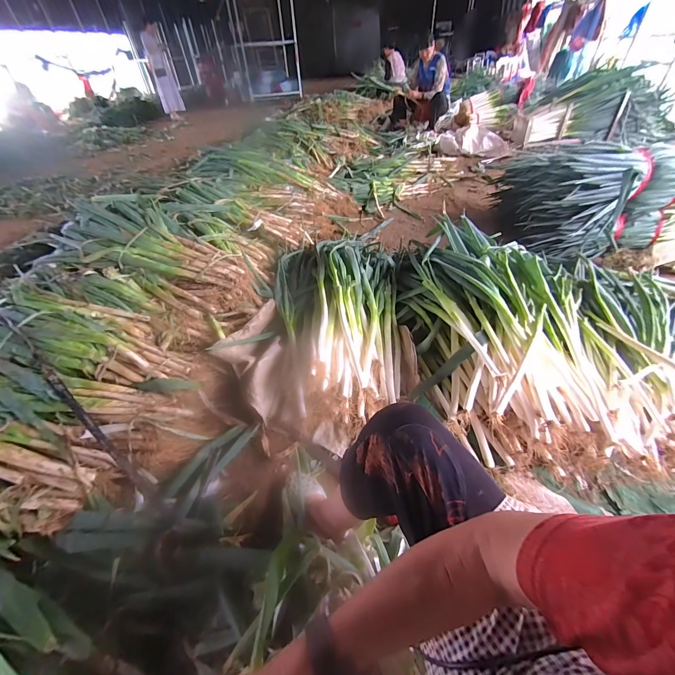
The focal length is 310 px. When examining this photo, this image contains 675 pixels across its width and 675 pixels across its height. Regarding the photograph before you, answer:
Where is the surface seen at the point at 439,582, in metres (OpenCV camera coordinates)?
(0.098, 0.234, 0.292)

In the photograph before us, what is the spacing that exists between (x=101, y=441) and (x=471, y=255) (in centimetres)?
135.5

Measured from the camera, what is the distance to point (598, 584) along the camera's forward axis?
204 mm

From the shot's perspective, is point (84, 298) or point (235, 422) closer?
point (235, 422)

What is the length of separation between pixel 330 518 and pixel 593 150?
1831 millimetres

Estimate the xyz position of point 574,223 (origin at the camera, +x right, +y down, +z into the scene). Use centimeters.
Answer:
(108.2, -51.9, 139.4)

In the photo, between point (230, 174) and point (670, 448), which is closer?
point (670, 448)

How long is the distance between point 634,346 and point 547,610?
1.084 meters

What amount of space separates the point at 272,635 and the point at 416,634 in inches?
16.35

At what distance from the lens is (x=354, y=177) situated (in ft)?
7.924

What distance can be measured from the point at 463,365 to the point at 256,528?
760mm

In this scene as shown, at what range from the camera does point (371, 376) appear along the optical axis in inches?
41.10

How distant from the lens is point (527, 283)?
1011 millimetres

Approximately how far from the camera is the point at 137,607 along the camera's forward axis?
0.694 m

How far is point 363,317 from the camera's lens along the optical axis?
116.2 cm

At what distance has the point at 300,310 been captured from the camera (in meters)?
1.290

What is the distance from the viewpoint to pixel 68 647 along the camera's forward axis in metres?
0.646

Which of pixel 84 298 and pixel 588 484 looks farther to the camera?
pixel 84 298

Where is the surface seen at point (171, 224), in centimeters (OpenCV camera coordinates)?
(-76.4, -52.2, 140.6)

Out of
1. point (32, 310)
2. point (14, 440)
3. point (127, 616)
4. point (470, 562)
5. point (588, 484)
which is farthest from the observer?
point (32, 310)

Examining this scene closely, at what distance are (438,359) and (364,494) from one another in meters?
0.669

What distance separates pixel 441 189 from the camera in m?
2.305

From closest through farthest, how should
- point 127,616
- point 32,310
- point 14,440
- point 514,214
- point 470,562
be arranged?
1. point 470,562
2. point 127,616
3. point 14,440
4. point 32,310
5. point 514,214
